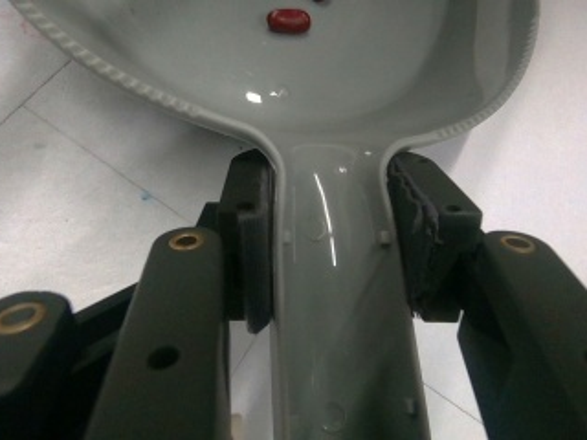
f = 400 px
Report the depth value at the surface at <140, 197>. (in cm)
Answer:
Roughly 11.8cm
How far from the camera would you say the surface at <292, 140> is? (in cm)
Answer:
Roughly 10.9cm
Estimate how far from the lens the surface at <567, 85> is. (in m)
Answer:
Roughly 0.180m
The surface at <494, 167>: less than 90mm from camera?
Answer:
No
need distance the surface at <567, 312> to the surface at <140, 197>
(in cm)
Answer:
Roughly 10.6cm
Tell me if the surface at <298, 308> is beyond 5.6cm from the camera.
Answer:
Yes
